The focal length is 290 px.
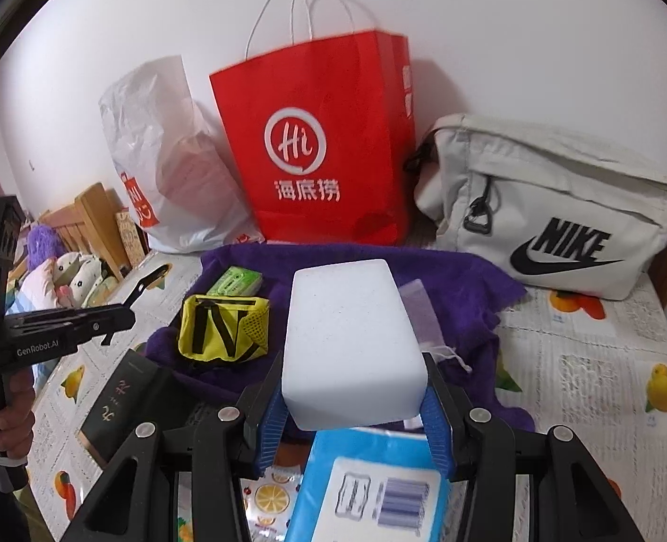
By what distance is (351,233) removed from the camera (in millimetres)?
374

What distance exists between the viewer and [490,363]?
20.1 cm

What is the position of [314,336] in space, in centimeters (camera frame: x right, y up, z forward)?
(-0.7, -2.5, 10.9)

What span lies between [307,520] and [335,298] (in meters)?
0.131

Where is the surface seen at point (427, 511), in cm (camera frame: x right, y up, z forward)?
(4.9, -13.2, 11.3)

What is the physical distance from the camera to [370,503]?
0.403 ft

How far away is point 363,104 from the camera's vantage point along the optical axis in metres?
0.261

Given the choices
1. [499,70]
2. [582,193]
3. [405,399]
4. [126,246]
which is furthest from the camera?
[126,246]

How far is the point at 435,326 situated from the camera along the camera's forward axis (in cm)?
24.0

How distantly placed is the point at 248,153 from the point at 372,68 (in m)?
0.201

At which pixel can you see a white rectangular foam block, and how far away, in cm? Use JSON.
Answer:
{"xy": [354, 337], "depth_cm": 10.6}

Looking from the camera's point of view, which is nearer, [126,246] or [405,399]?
[405,399]

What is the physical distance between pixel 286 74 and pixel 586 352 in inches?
17.36

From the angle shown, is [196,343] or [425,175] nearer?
[196,343]

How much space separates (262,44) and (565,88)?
17.72 inches

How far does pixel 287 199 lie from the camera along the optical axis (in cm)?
38.6

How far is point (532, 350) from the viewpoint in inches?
9.15

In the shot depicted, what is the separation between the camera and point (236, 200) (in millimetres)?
438
